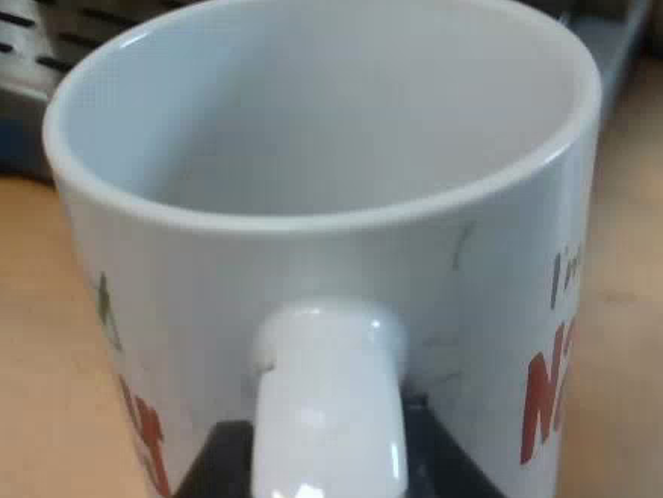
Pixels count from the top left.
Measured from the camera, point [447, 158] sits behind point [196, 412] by 3.7 centimetres.
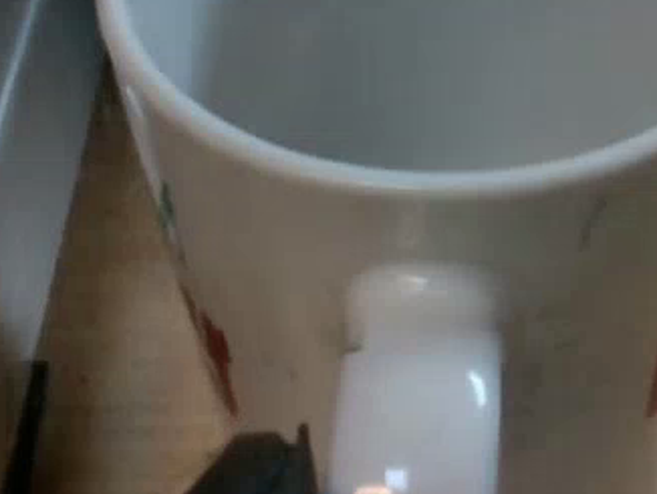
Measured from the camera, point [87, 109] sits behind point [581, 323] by 9.6 centimetres.
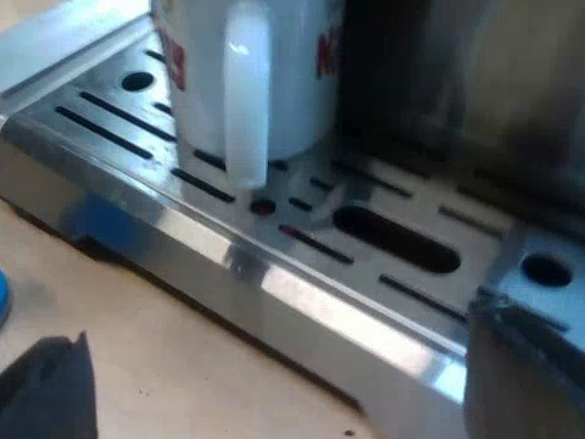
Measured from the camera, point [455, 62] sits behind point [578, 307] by 4.8 centimetres.
